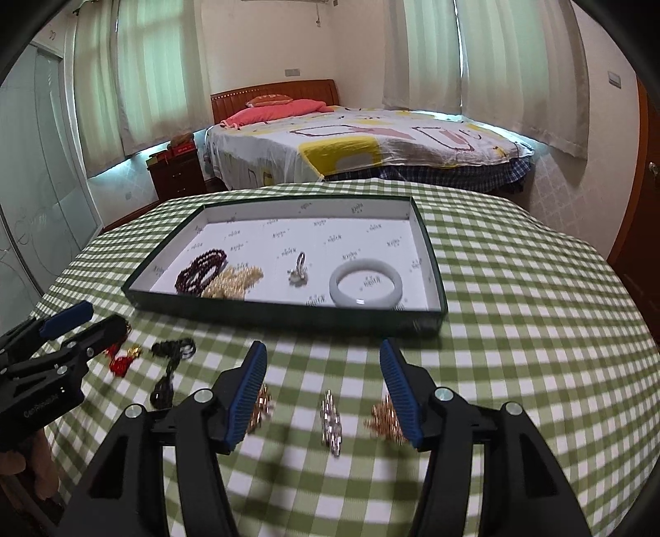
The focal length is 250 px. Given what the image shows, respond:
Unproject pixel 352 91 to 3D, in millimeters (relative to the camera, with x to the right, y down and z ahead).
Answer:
(309, -1983, 2052)

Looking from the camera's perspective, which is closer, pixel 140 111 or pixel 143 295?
pixel 143 295

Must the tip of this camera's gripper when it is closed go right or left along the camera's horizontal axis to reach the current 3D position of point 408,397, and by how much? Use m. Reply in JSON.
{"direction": "right", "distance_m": 0.028}

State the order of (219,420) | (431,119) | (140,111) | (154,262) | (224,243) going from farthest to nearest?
(140,111) > (431,119) > (224,243) > (154,262) > (219,420)

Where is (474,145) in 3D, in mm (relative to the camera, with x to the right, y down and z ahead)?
(654, -593, 816)

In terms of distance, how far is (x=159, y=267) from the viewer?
28.5 centimetres

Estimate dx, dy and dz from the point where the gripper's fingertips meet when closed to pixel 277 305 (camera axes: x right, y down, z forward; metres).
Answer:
(-0.034, -0.021, 0.054)

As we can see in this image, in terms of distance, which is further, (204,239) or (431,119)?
(431,119)

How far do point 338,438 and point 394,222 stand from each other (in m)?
0.28

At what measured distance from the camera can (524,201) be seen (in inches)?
44.85

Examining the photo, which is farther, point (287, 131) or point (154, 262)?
point (287, 131)

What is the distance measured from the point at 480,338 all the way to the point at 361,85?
2644 mm

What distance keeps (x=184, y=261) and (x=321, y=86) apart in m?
2.80

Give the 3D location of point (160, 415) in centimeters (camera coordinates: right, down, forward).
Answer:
(-5.6, 4.6, 6.6)

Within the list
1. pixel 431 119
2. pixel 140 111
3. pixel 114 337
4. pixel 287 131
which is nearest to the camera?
pixel 114 337

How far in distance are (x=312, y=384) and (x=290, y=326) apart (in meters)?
0.05

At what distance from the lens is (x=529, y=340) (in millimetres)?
168

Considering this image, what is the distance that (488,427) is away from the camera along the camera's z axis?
59 millimetres

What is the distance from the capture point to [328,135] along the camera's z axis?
60.2 centimetres

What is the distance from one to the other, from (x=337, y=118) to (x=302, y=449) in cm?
145.5

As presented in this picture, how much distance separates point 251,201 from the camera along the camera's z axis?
0.36 m

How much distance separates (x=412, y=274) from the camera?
247 millimetres

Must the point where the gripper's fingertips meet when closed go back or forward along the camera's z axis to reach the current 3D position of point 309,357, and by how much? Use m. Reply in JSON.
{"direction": "forward", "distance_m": 0.059}

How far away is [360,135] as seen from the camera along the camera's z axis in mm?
584

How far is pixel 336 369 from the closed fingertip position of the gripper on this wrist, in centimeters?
5.6

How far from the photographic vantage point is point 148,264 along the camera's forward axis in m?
0.27

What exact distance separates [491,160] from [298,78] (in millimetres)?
2266
